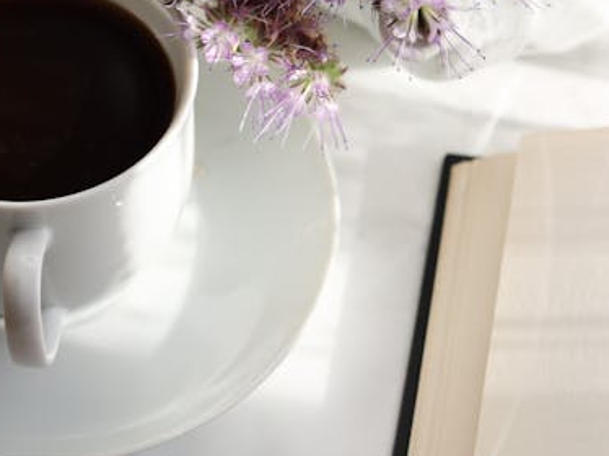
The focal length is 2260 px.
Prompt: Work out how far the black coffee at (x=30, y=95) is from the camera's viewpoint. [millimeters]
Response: 589 mm.

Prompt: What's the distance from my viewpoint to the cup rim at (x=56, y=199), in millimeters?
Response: 551 mm.

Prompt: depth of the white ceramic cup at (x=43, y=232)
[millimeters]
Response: 554 mm.

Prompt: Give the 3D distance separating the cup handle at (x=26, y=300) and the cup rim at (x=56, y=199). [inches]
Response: 1.0 in.

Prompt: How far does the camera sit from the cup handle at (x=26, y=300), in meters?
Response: 0.549 m.

